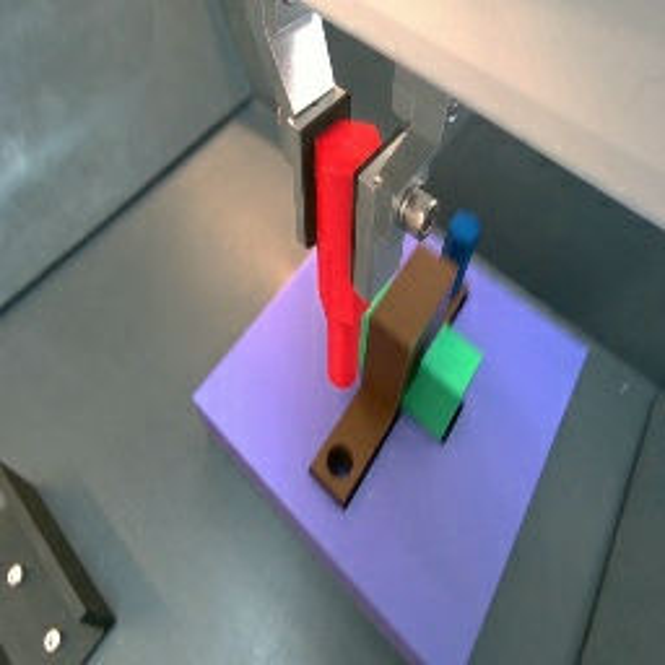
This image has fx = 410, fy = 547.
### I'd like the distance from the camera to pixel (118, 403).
That's 36.9 cm.

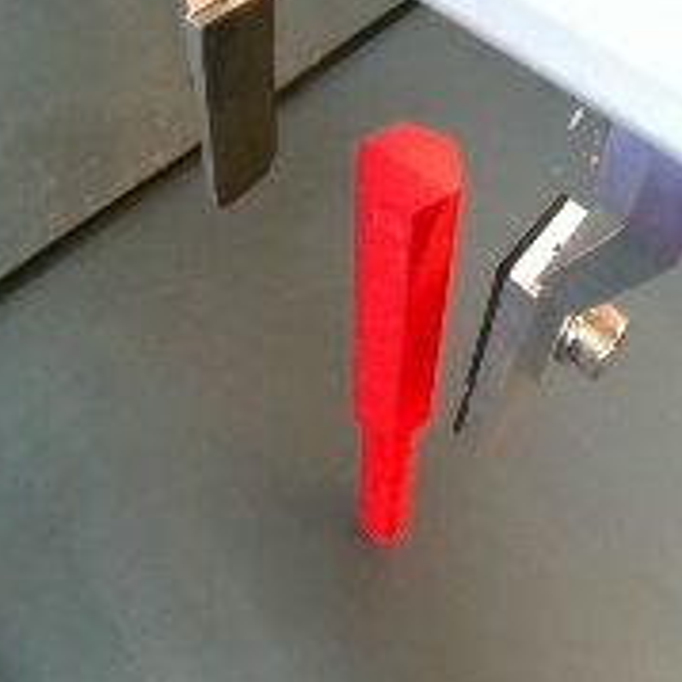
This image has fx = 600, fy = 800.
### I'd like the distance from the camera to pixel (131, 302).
That's 24.4 cm.

